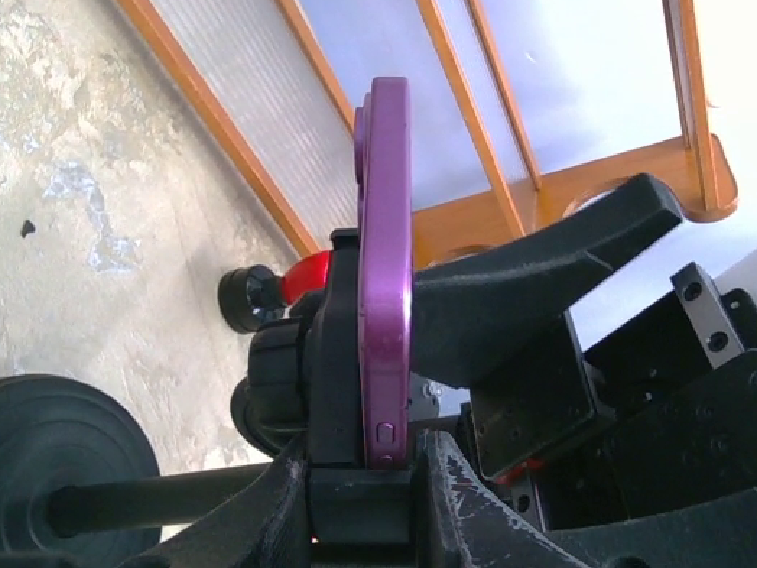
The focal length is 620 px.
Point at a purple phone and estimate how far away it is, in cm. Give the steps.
Location: (383, 116)
Opposite edges: (381, 77), (387, 468)
Size in the image = √((387 - 381)² + (468 - 77)²) = 391 px
Physical size ≈ 7.3 cm
Distance = focal length · physical size / size in the image = 620 · 7.3 / 391 = 11.6 cm
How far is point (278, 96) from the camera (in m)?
0.46
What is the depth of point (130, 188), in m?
0.33
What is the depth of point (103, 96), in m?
0.32
